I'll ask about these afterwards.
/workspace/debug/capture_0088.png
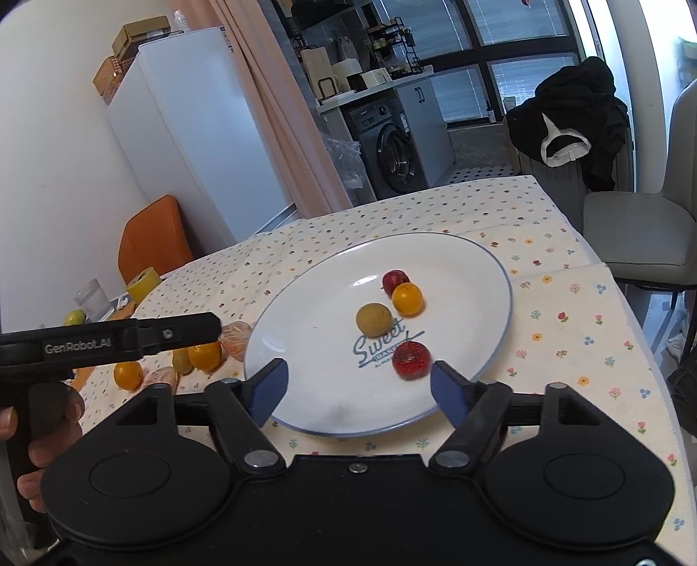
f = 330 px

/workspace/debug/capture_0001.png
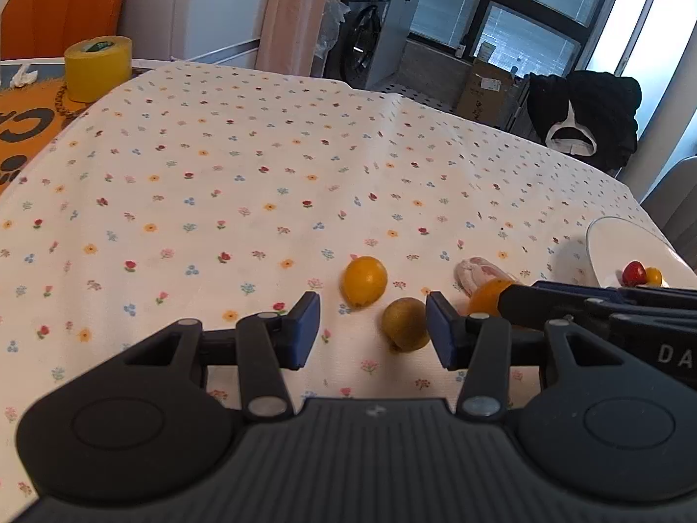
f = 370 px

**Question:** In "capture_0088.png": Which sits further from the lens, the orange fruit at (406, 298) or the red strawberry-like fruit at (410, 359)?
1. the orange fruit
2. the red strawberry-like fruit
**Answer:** 1.

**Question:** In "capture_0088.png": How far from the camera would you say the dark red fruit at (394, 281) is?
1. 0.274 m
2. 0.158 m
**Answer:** 1.

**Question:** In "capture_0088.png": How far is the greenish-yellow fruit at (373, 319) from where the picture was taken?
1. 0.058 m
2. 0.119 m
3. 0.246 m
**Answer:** 3.

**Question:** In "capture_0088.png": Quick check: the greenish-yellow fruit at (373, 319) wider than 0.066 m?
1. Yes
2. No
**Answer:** 2.

